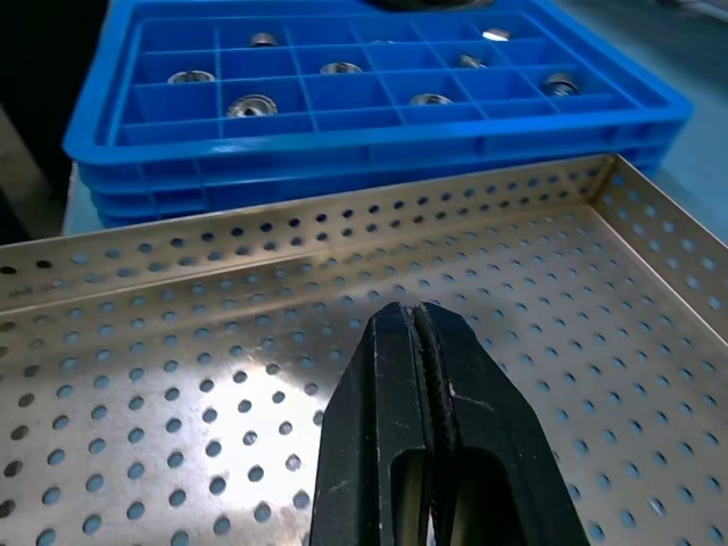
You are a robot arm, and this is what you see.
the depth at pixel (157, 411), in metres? 0.194 metres
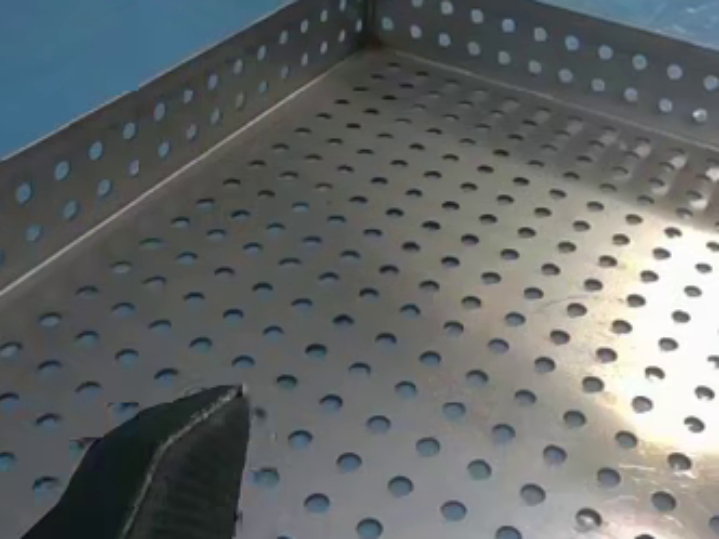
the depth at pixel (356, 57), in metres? 0.404 metres
